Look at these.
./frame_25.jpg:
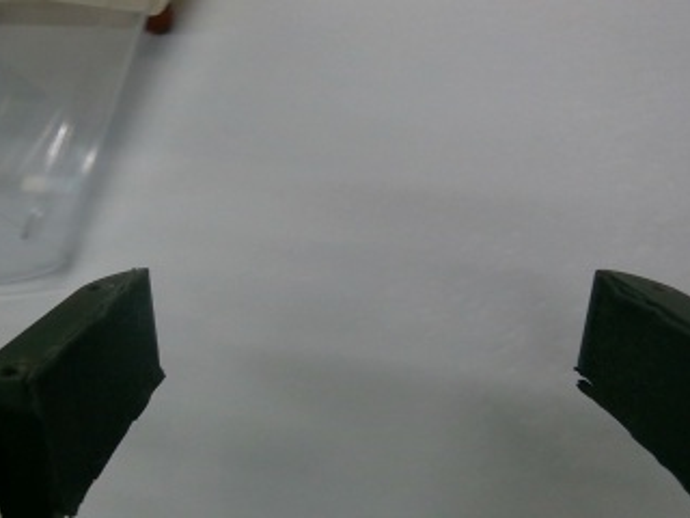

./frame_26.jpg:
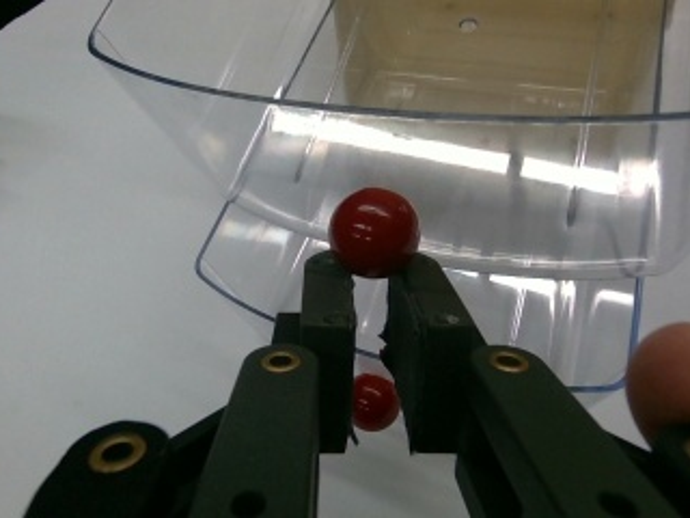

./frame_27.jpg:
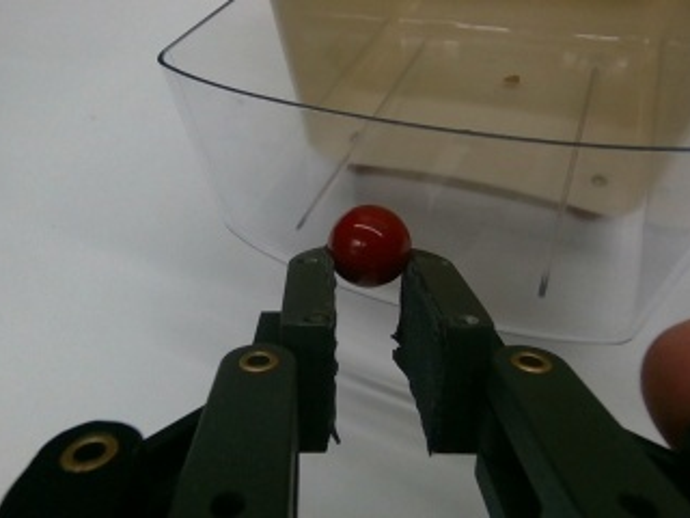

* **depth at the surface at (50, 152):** 26 cm
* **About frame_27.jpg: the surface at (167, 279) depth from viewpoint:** 20 cm
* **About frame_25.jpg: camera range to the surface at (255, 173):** 16 cm
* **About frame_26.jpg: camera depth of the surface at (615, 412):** 16 cm
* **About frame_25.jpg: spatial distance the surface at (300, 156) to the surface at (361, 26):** 7 cm
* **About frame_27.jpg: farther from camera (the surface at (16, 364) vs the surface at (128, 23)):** the surface at (128, 23)
